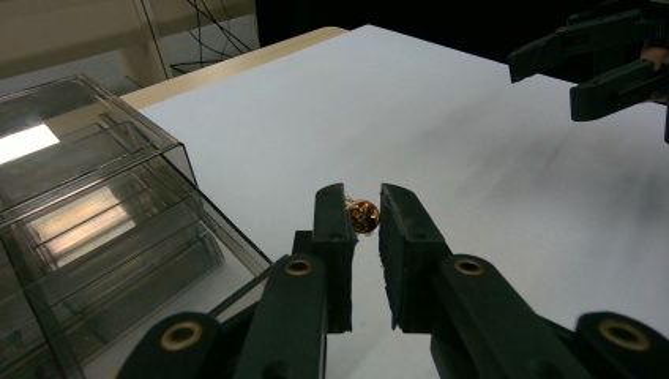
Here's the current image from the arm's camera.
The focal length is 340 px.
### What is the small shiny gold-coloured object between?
The two dark gripper fingers

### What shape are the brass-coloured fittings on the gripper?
Round, like rings

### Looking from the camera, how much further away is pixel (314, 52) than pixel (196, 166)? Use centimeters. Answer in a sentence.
Pixel (314, 52) sits 21.0 cm further back.

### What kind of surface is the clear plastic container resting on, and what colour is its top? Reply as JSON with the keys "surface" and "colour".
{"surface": "table", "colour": "white"}

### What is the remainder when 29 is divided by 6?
The remainder is 5.

